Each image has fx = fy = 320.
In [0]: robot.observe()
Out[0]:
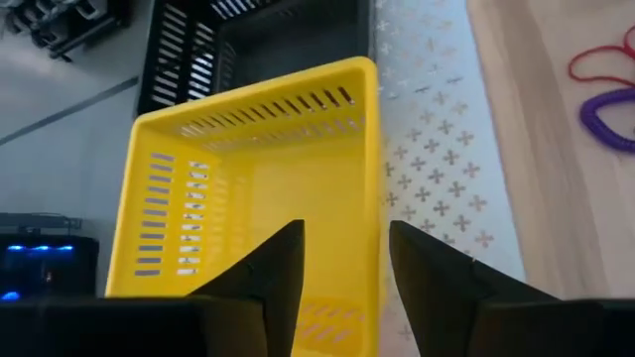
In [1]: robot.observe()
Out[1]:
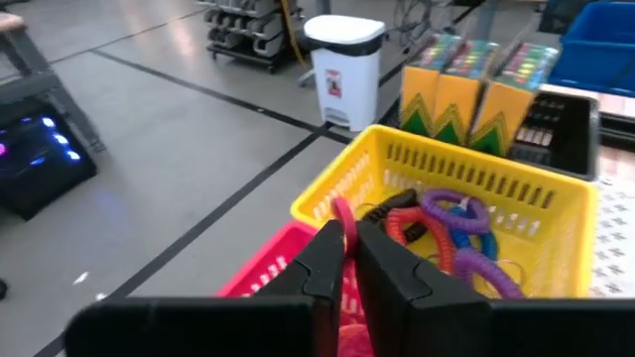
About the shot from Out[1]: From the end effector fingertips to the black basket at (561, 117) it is 277 millimetres.
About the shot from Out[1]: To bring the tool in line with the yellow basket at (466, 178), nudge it right.
